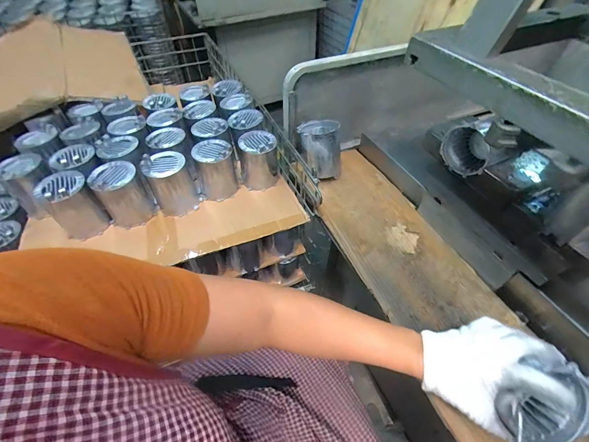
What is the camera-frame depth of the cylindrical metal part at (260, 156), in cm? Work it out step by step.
Opposite edges: (257, 129), (260, 190)
Real size parallel to the image plane ≈ 14.8 cm
Size in pixels = sqrt((260 - 257)^2 + (190 - 129)^2) = 61 px
Focal length ≈ 290 px
Distance from the camera = focal length * real size / size in pixels = 290 * 14.8 / 61 = 70.4 cm
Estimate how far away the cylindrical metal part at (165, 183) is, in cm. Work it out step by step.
Opposite edges: (158, 153), (182, 216)
Real size parallel to the image plane ≈ 14.8 cm
Size in pixels = sqrt((182 - 158)^2 + (216 - 153)^2) = 67 px
Distance from the camera = focal length * real size / size in pixels = 290 * 14.8 / 67 = 64.1 cm
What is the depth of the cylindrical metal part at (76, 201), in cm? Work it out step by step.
Opposite edges: (51, 174), (90, 238)
Real size parallel to the image plane ≈ 15.2 cm
Size in pixels = sqrt((90 - 51)^2 + (238 - 174)^2) = 75 px
Distance from the camera = focal length * real size / size in pixels = 290 * 15.2 / 75 = 58.8 cm
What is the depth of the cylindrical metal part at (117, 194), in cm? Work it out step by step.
Opposite edges: (103, 164), (144, 224)
Real size parallel to the image plane ≈ 15.5 cm
Size in pixels = sqrt((144 - 103)^2 + (224 - 164)^2) = 73 px
Distance from the camera = focal length * real size / size in pixels = 290 * 15.5 / 73 = 61.6 cm
